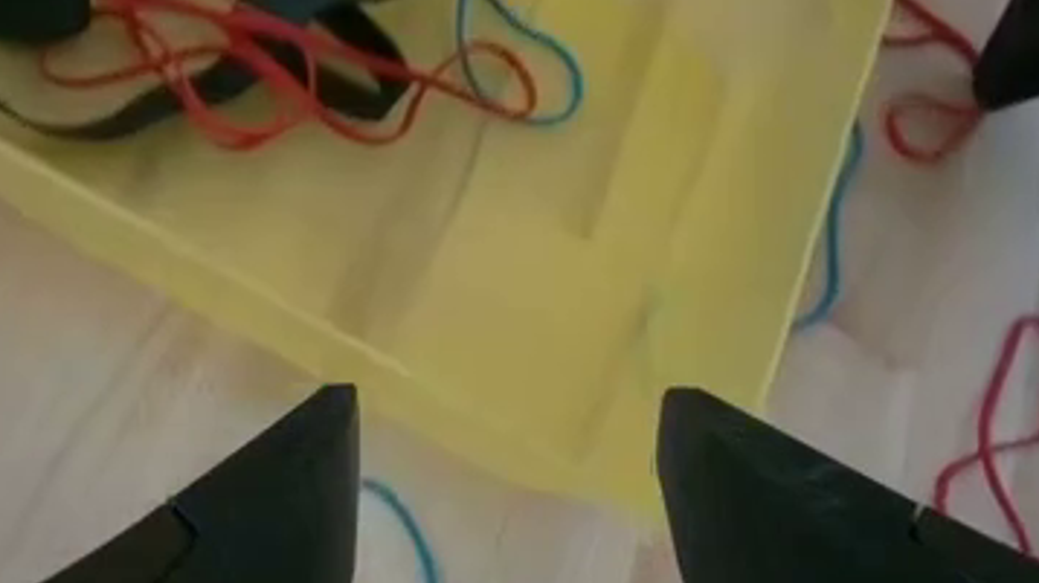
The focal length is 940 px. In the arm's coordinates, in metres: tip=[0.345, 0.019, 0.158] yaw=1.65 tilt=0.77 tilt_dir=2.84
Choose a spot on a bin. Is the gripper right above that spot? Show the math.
Bin: at (712, 56)
Going straight down, the gripper lands at: (272, 527)
Offset right in the image ≈ 0.141 m
Offset up in the image ≈ 0.160 m
Image right, in the arm's axes = (cos(yaw), sin(yaw)) = (cos(1.65), sin(1.65)) = (-0.079, 0.997)
Image up, in the arm's axes = (-sin(yaw), cos(yaw)) = (-0.997, -0.079)
Move = offset right × image right + offset up × image up = 0.141 × (-0.079, 0.997) + 0.160 × (-0.997, -0.079) = (-0.171, 0.128) m
Goal = tip + move = (0.345, 0.019) + (-0.171, 0.128) = (0.174, 0.147) m
Distance to move = √((-0.171)² + 0.128²) = 0.214 m
Lined up (within 0.02 m)? 0.214 ≥ 0.02, so no
